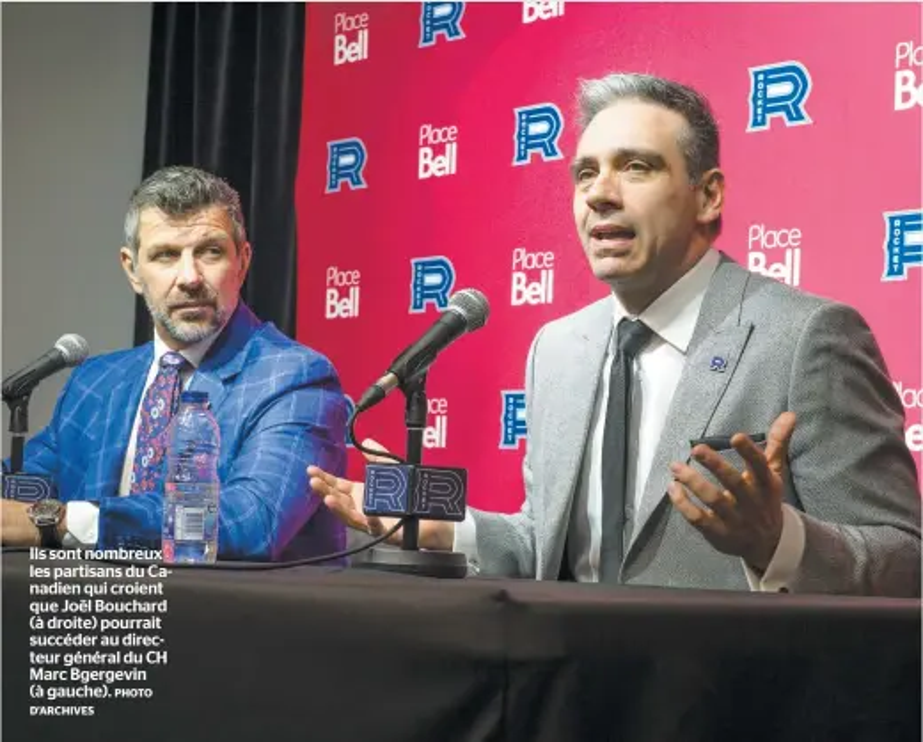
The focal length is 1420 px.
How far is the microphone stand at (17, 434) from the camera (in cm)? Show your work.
Edges: (15, 398), (20, 471)
Actual size ~ 12.6 cm
Apparent size = sqrt((20 - 15)**2 + (471 - 398)**2) = 73 px
Distance from the camera = focal length * actual size / apparent size = 1420 * 12.6 / 73 = 245.1 cm
